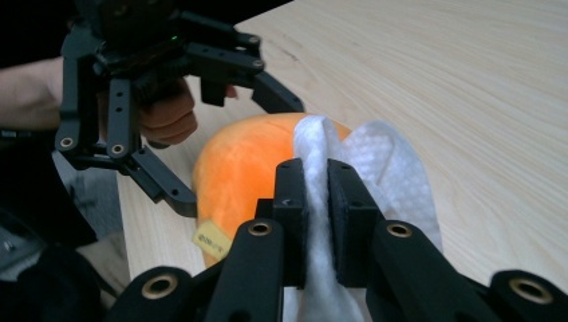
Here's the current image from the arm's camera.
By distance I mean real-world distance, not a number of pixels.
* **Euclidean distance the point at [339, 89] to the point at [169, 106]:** 20.4 centimeters
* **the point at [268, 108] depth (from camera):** 19.4 centimeters
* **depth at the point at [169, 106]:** 20.3 centimeters
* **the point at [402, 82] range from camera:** 32.6 centimeters
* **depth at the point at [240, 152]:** 12.8 centimeters
